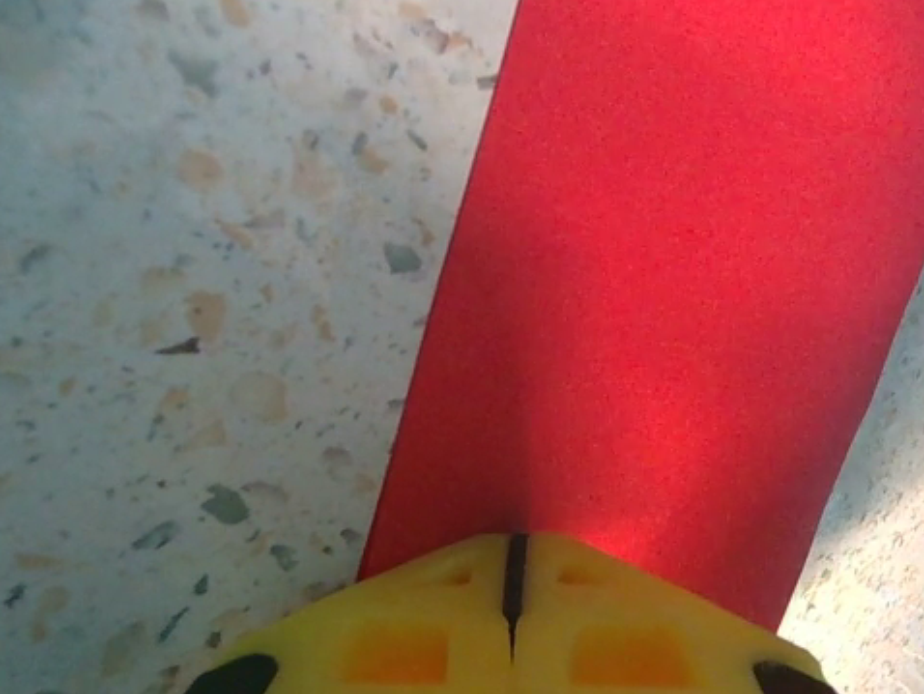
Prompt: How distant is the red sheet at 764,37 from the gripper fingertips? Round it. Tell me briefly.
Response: It measures 3 inches.

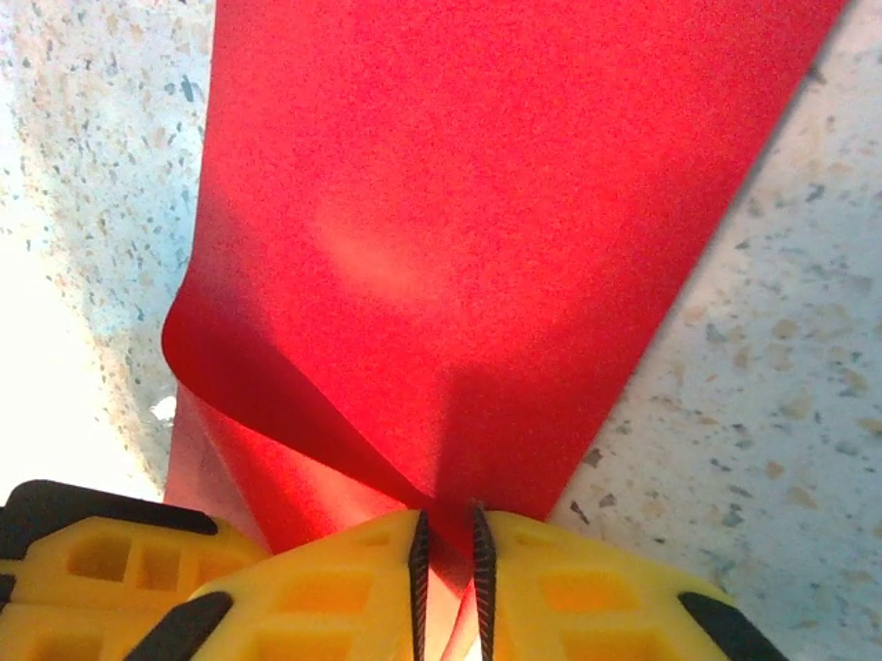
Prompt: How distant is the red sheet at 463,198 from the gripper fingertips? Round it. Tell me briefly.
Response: It measures 2 inches.

